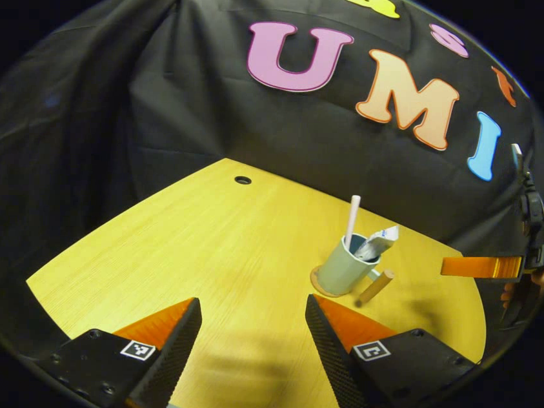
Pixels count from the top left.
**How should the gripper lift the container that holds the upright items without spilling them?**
It should grasp the container firmly by its body or handle and keep it upright while lifting slowly.

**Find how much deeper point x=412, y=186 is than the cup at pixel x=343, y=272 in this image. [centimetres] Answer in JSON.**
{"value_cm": 28.3}

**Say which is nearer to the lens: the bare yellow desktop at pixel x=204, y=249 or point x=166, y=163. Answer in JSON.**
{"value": "bare yellow desktop at pixel x=204, y=249"}

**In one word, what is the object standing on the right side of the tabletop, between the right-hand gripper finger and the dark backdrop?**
Mug

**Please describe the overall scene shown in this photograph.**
A wide-angle view shows a light wooden table with a pale mug resting on a round coaster and holding a toothbrush-like stick and a tube. Behind the table hangs a dark cloth decorated with large colourful letters. Two black and orange gripper fingers bearing square markers extend into the lower part of the view, and part of another similar device is visible at the right edge.

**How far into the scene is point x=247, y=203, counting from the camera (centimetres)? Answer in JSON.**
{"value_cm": 54.9}

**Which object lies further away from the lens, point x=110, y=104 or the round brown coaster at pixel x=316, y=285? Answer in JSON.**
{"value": "point x=110, y=104"}

